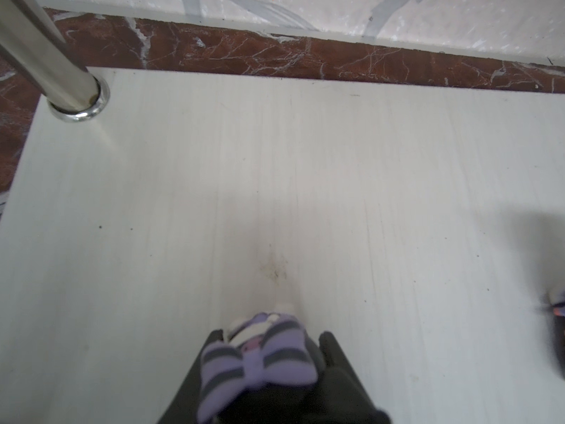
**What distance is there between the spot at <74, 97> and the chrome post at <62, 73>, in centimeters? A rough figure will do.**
roughly 1 centimeter

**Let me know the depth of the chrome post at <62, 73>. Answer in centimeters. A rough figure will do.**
roughly 11 centimeters

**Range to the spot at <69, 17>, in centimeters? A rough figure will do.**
roughly 23 centimeters

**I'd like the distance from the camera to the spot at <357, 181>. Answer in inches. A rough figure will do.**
roughly 5 inches

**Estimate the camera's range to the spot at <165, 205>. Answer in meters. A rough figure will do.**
roughly 0.12 meters

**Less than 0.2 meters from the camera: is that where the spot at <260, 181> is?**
yes

